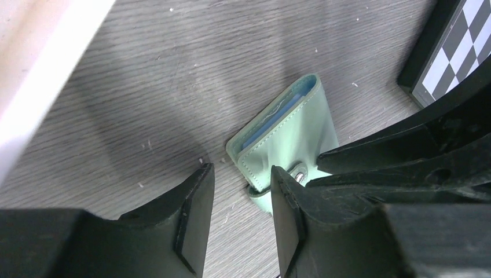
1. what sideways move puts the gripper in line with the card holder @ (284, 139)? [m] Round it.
0.03 m right
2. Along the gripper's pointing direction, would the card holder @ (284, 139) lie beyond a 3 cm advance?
no
